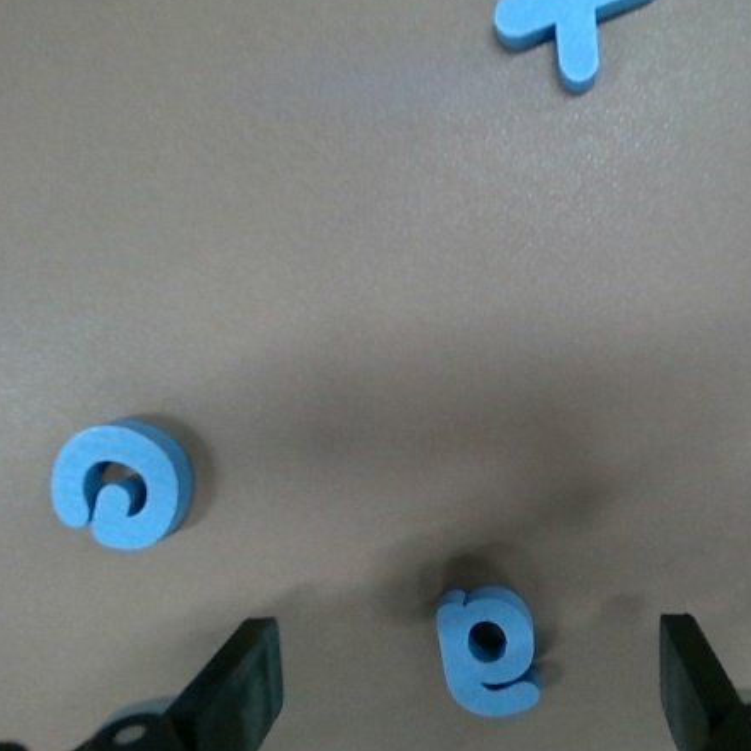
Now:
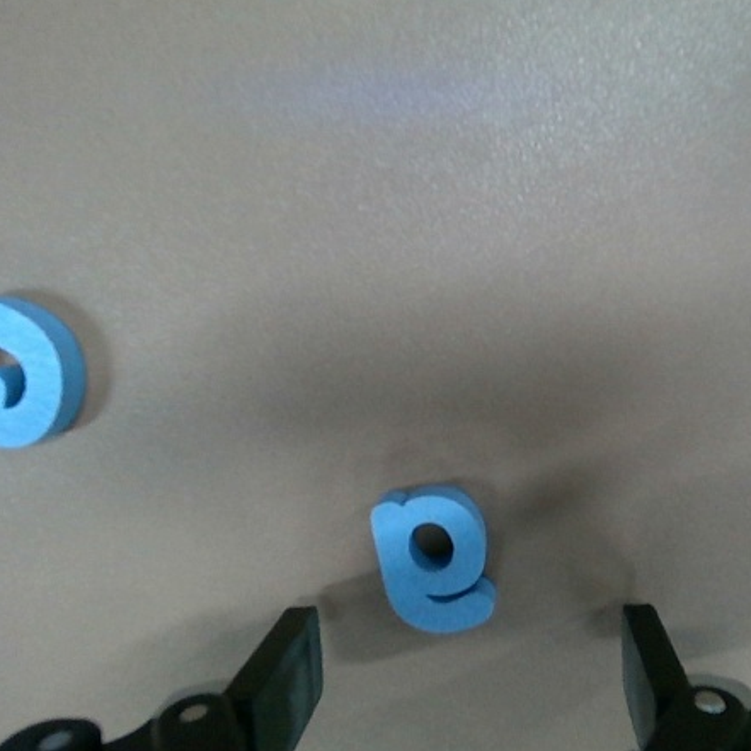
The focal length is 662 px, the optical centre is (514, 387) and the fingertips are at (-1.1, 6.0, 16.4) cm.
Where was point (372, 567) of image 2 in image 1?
[435, 661]
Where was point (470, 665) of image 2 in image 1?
[516, 742]
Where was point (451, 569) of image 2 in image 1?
[503, 660]
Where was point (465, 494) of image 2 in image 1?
[516, 594]
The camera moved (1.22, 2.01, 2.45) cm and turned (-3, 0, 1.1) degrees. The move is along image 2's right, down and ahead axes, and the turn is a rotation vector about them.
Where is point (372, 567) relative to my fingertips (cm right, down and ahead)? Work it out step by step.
Match in image 1: (435, 661)
Lens distortion: small
Corrected for the turn = (435, 661) rotated by (3, 0, -1.1) degrees = (441, 623)
Shift in x = 441 - 372 = 69 px
Pixels from centre = 441 - 514 = -73 px
Depth = (focal length * move right - pixels from centre * move ahead) / shift = (662 * 1.22 - (-73) * 2.45) / 69 = (807.64 - (-178.85)) / 69 = 986.49 / 69 = 14.3 cm
Right of the camera = (x - centre x) * depth / focal length = (372 - 514) * 14.3 / 662 = -3.1 cm
Down from the camera = (y - centre y) * depth / focal length = (567 - 387) * 14.3 / 662 = 3.9 cm
From the fingertips = (right, down, depth) - fingertips = (-3.1, 3.9, 14.3) - (-1.1, 6.0, 16.4) = (-2.0, -2.1, -2.1) cm
Is that point where the fingertips would close? no
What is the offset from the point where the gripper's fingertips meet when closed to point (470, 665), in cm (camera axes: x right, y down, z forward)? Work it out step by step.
Match in image 1: (516, 742)
Lens distortion: small
Corrected for the turn = (516, 742) rotated by (3, 0, -1.1) degrees = (522, 698)
Shift in x = 522 - 470 = 52 px
Pixels from centre = 522 - 514 = 8 px
Depth = (focal length * move right - pixels from centre * move ahead) / shift = (662 * 1.22 - 8 * 2.45) / 52 = (807.64 - 19.6) / 52 = 788.04 / 52 = 15.2 cm
Right of the camera = (x - centre x) * depth / focal length = (470 - 514) * 15.2 / 662 = -1.0 cm
Down from the camera = (y - centre y) * depth / focal length = (665 - 387) * 15.2 / 662 = 6.4 cm
From the fingertips = (right, down, depth) - fingertips = (-1.0, 6.4, 15.2) - (-1.1, 6.0, 16.4) = (0.1, 0.4, -1.2) cm
Is that point where the fingertips would close? yes
